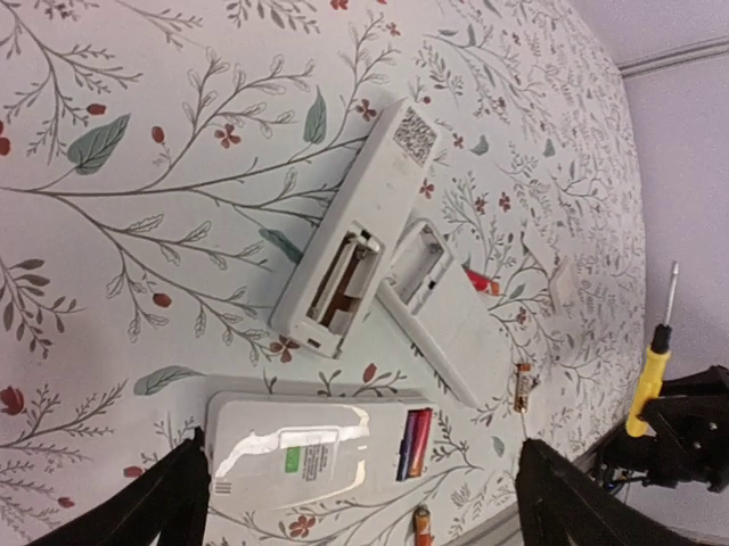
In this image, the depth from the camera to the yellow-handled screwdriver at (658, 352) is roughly 21.4 cm.
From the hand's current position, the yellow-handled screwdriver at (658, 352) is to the right.
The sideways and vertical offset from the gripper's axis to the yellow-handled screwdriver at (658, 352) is 20.8 cm to the right and 5.8 cm down.
